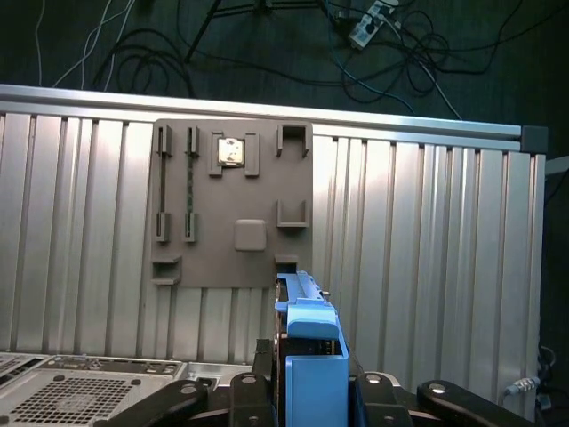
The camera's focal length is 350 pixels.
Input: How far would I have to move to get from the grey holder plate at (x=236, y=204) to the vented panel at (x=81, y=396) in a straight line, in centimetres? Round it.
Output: 26 cm
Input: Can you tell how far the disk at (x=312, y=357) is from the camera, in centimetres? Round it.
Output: 11 cm
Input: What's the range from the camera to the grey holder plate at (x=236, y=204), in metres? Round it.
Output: 0.46 m
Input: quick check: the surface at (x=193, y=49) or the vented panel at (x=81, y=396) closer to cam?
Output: the vented panel at (x=81, y=396)
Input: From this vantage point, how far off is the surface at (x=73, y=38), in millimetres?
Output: 1316 mm
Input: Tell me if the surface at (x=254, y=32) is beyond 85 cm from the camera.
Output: yep
